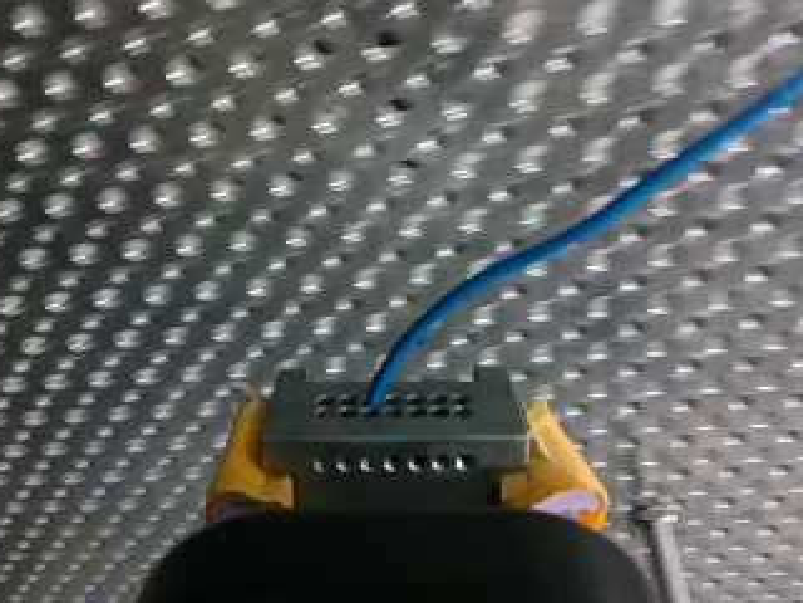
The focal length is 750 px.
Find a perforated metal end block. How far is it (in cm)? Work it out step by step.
Position in the image: (417, 453)
Opposite edges: (264, 441), (525, 437)
Span in pixels = √((525 − 264)² + (441 − 437)²) = 261 px
Real span ≈ 4.0 cm
Depth = focal length × real span / span in pixels = 750 × 4.0 / 261 = 11.5 cm
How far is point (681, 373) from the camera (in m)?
0.280
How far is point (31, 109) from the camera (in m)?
0.237
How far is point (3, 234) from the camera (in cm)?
26.9
